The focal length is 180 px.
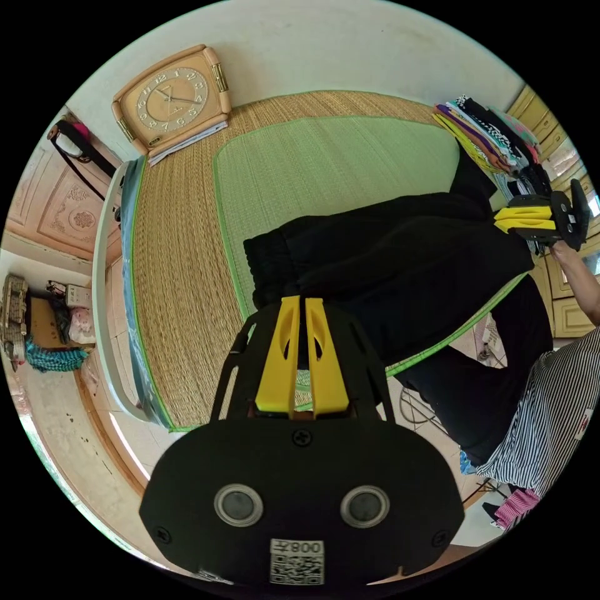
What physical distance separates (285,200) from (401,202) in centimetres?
28.8

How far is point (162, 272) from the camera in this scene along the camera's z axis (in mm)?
343

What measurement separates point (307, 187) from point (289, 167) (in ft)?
0.287

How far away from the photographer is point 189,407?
0.311m

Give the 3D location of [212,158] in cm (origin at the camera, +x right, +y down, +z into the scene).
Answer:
(-26.9, -43.8, 37.1)

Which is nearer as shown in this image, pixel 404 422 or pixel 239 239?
pixel 239 239

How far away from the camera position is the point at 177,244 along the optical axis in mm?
350

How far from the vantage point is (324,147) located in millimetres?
368

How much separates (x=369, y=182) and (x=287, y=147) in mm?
246

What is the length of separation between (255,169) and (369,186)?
0.290 metres

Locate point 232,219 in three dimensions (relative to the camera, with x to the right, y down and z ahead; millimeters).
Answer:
(-158, -194, 351)

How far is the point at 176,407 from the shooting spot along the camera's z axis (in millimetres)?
310

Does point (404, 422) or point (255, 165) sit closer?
point (255, 165)

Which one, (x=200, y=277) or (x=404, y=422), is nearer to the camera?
(x=200, y=277)

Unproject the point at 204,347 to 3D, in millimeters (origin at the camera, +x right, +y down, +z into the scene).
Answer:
(-205, 89, 327)

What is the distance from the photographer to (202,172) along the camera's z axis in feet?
1.204

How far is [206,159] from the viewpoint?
14.64 inches

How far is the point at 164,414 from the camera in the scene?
0.998 ft

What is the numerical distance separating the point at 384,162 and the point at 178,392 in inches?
31.32

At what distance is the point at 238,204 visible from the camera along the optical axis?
35.5cm

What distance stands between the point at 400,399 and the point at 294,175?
3.764 feet
